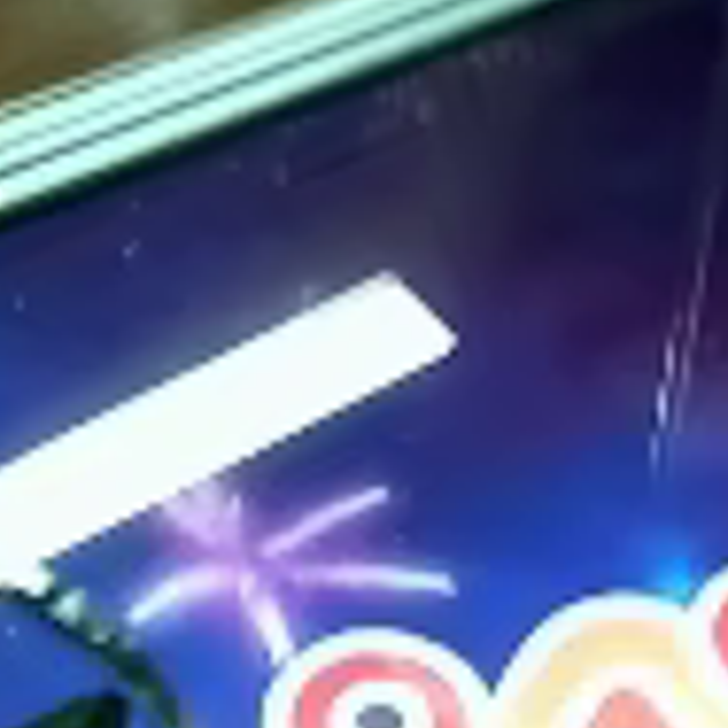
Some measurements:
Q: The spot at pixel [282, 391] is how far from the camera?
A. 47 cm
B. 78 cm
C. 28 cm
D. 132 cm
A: B.
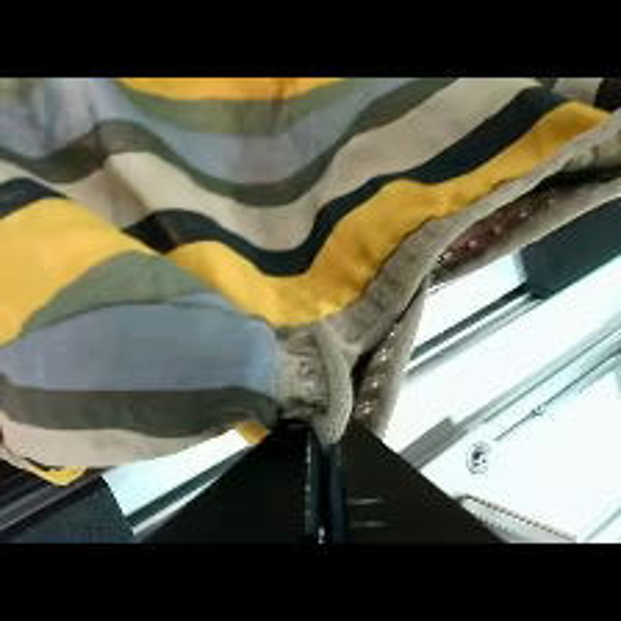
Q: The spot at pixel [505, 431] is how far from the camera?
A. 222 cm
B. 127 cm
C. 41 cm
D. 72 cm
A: C.
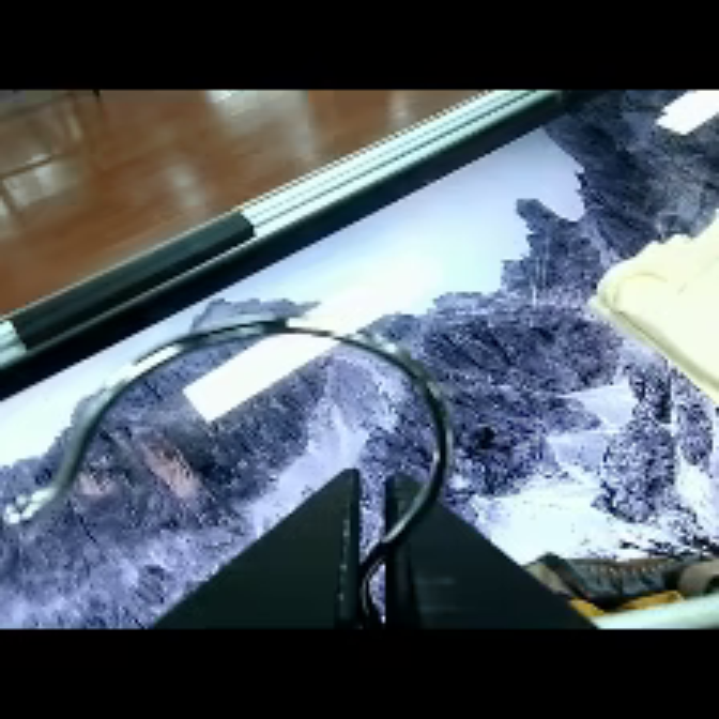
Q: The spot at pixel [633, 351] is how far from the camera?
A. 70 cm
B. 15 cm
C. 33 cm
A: A.
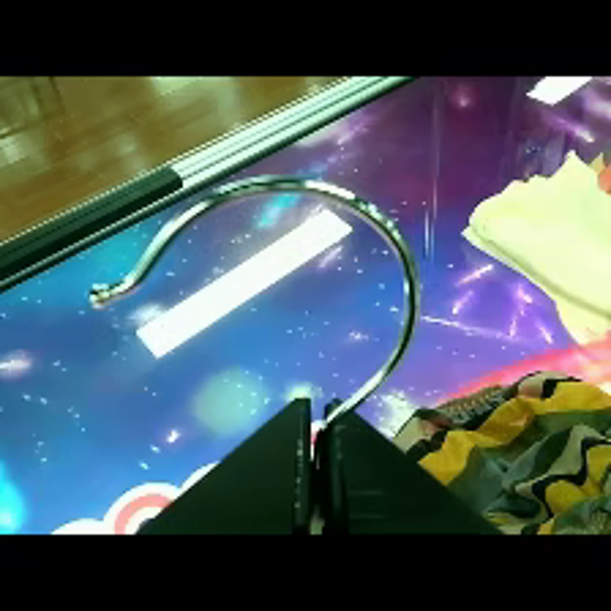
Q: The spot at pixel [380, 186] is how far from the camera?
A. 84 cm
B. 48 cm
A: A.
